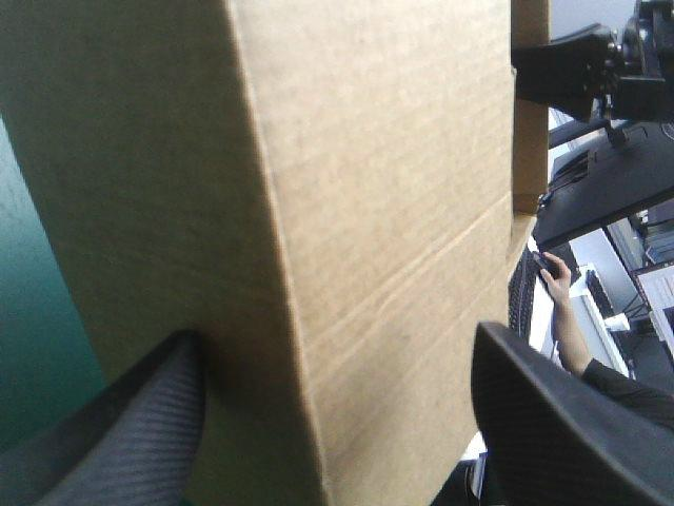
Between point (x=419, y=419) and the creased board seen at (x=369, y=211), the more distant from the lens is point (x=419, y=419).
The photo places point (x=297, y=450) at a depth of 12 centimetres.
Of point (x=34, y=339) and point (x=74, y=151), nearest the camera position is point (x=74, y=151).
